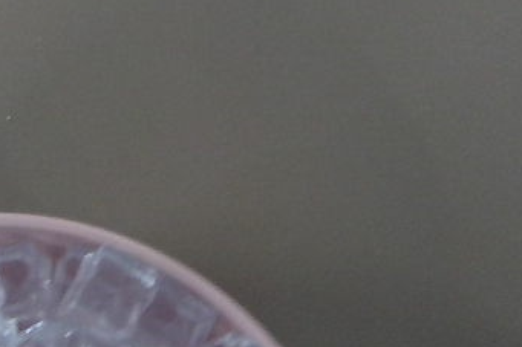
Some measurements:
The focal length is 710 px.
1. The ice @ (114, 288) less wide than 0.055 m? True or false?
True.
2. What depth does the camera see the ice @ (114, 288) at?
0.230 m.
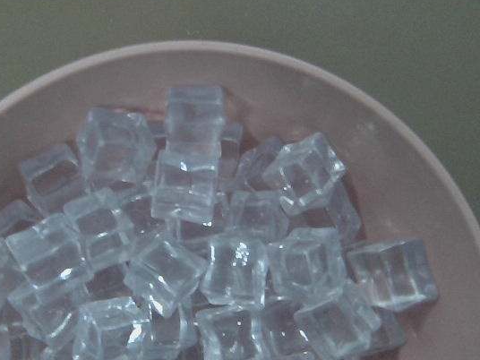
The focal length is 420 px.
3. What depth does the camera see the ice @ (391, 271) at?
0.163 m.
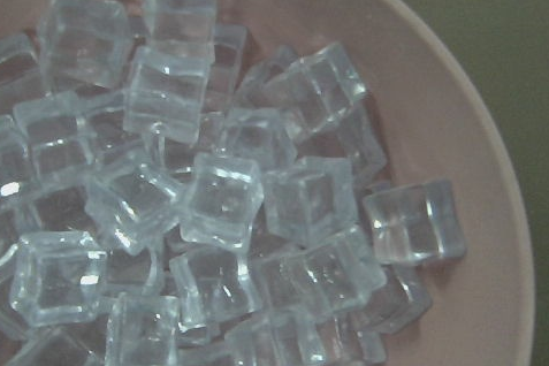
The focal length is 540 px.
4. What depth does the camera see the ice @ (60, 265) at?
0.167 m.
